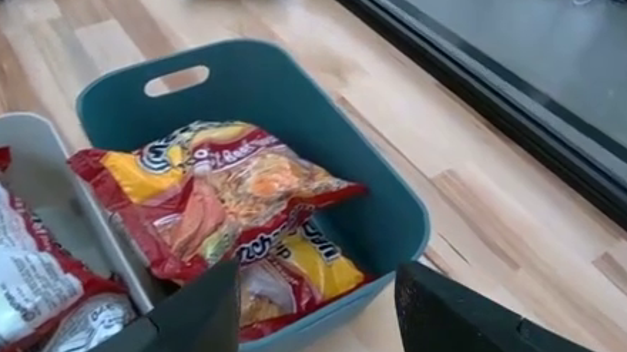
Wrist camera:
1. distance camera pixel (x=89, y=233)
Estimated at 30.6 centimetres.
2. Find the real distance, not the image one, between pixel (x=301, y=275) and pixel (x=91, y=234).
Just about 14.8 centimetres.
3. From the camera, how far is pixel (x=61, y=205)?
The depth is 31.1 centimetres.
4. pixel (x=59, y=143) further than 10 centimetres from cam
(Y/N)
Y
